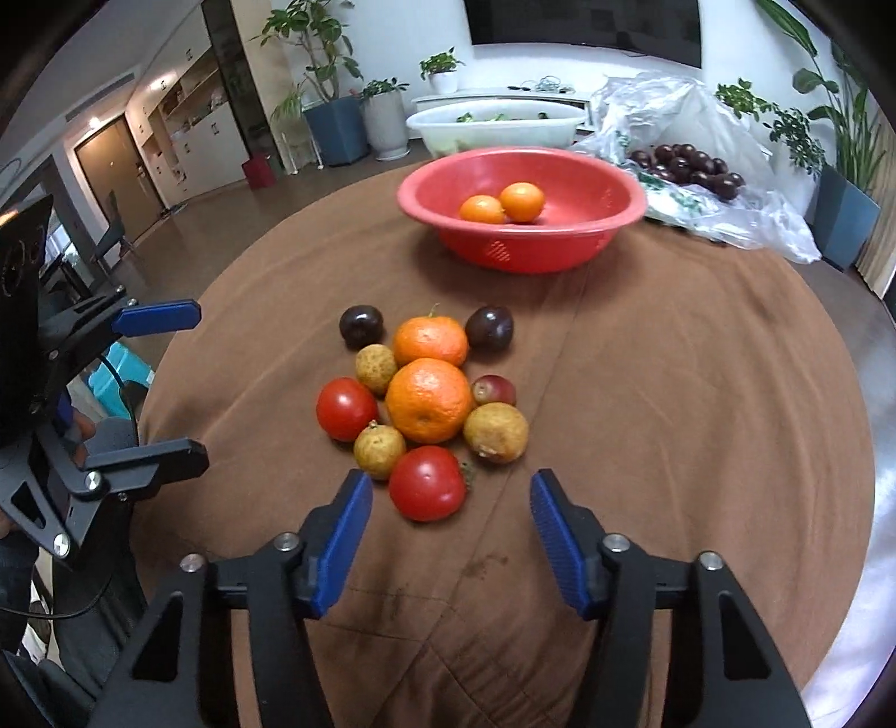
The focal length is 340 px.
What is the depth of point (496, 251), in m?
0.21
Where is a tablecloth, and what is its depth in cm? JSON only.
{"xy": [672, 420], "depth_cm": 15.5}
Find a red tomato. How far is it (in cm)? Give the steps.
Position in the image: (429, 483)
Edge pixels: (390, 497), (464, 471)
Size in pixels = sqrt((464 - 390)^2 + (497 - 471)^2) = 78 px
Actual size: about 3.3 cm
Depth = focal length * actual size / size in pixels = 340 * 3.3 / 78 = 14.4 cm
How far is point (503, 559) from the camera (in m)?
0.13
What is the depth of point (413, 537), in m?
0.14
